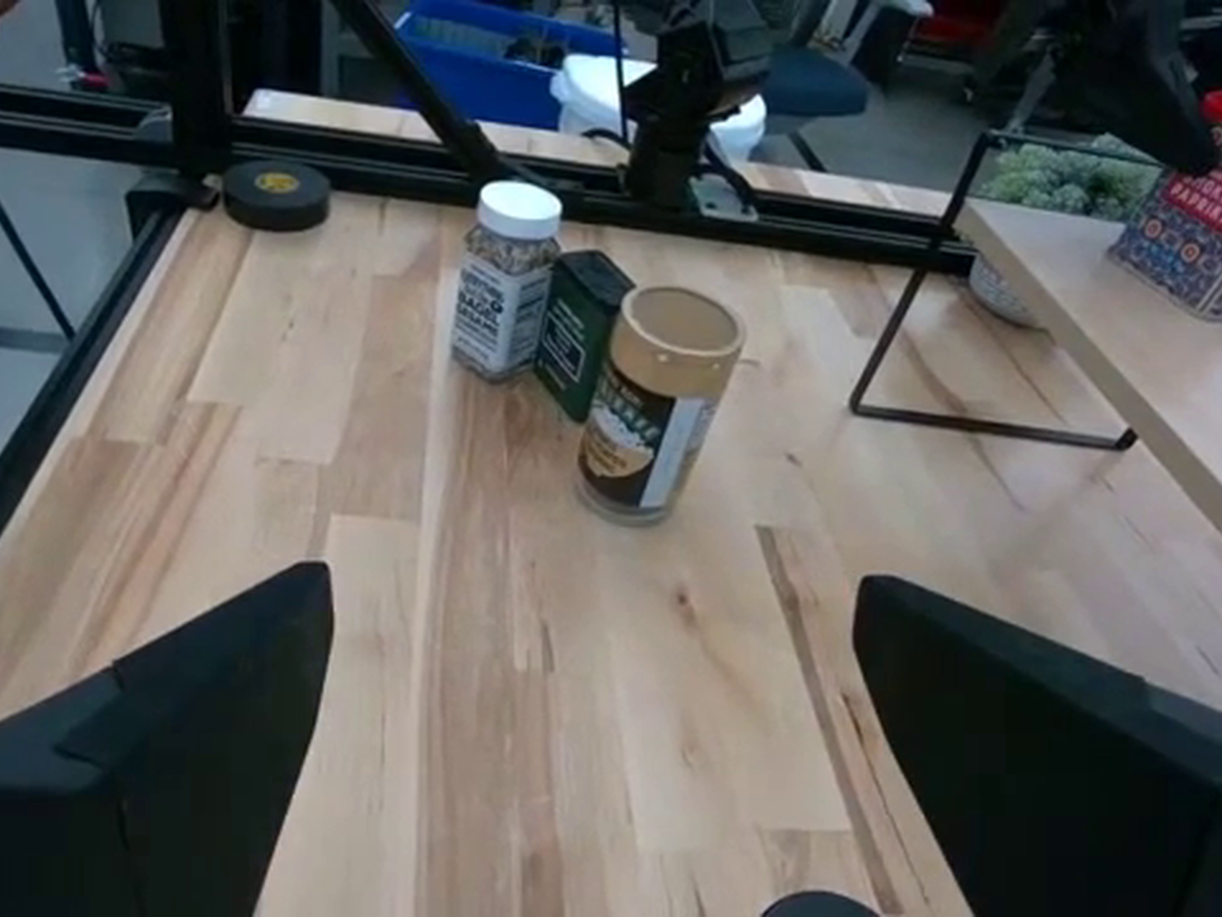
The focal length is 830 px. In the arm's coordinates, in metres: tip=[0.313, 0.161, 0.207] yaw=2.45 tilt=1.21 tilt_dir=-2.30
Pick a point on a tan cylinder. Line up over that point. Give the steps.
Tan cylinder: pixel (678, 332)
Where the gripper would land: below the image
Offset right in the image ≈ 0.076 m
Offset up in the image ≈ 0.260 m
Image right, in the arm's axes = (cos(yaw), sin(yaw)) = (cos(2.45), sin(2.45)) = (-0.770, 0.638)
Image up, in the arm's axes = (-sin(yaw), cos(yaw)) = (-0.638, -0.770)
Move = offset right * image right + offset up * image up = 0.076 * (-0.770, 0.638) + 0.260 * (-0.638, -0.770) = (-0.224, -0.152) m
New position = tip + move = (0.313, 0.161) + (-0.224, -0.152) = (0.089, 0.009) m
Distance to move = sqrt((-0.224)^2 + (-0.152)^2) = 0.271 m
Lined up to begin with (within 0.02 m)? 0.271 >= 0.02, so no
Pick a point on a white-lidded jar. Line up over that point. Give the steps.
White-lidded jar: pixel (502, 294)
Where the gripper would land: below the image
Offset right in the image ≈ -0.005 m
Offset up in the image ≈ 0.336 m
Image right, in the arm's axes = (cos(yaw), sin(yaw)) = (cos(2.45), sin(2.45)) = (-0.770, 0.638)
Image up, in the arm's axes = (-sin(yaw), cos(yaw)) = (-0.638, -0.770)
Move = offset right * image right + offset up * image up = -0.005 * (-0.770, 0.638) + 0.336 * (-0.638, -0.770) = (-0.211, -0.262) m
New position = tip + move = (0.313, 0.161) + (-0.211, -0.262) = (0.102, -0.101) m
Distance to move = sqrt((-0.211)^2 + (-0.262)^2) = 0.336 m
Lined up to begin with (within 0.02 m)? 0.336 >= 0.02, so no
